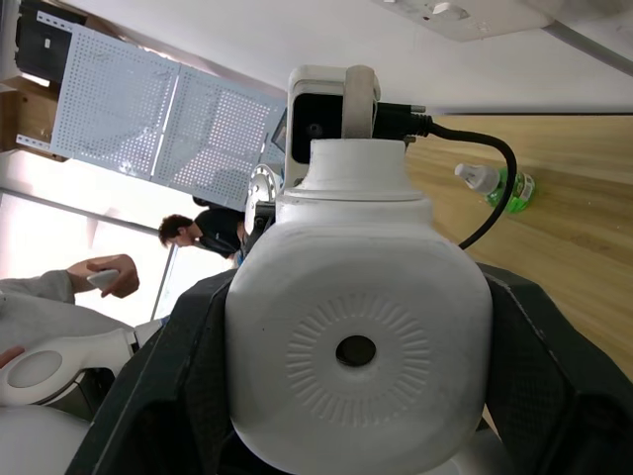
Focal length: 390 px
[request] Tell me the distance between the camera and the spot at pixel 93,381. Report lengths in meters. Roughly is fine.
[reply] 0.31
[request] Tell me the distance between the camera and the spot at pixel 521,319. Report lengths in meters. Roughly is fine.
[reply] 0.07
[request] Tell me the distance between the camera and the spot at pixel 374,408. Report lengths in meters. Roughly is fine.
[reply] 0.08
[request] Tell me the distance between the camera and the spot at pixel 405,328. Report lengths in meters. Roughly is fine.
[reply] 0.08
